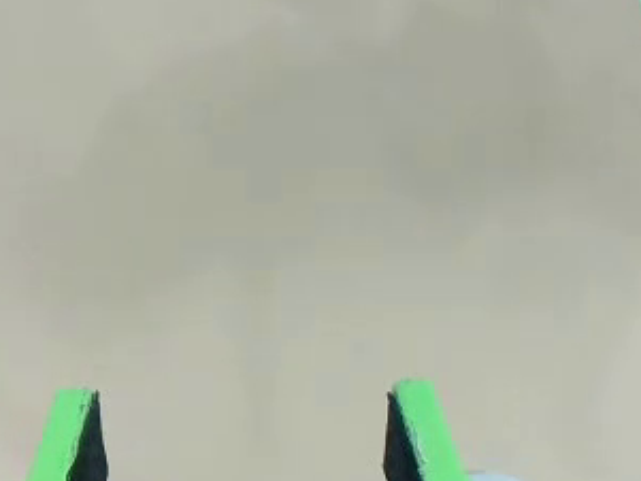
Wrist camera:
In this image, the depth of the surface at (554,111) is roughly 52.1 centimetres.
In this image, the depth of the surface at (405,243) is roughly 45.8 centimetres.
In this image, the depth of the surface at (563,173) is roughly 49.8 centimetres.
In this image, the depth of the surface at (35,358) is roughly 39.5 centimetres.
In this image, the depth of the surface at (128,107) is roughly 47.6 centimetres.
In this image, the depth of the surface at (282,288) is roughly 43.5 centimetres.
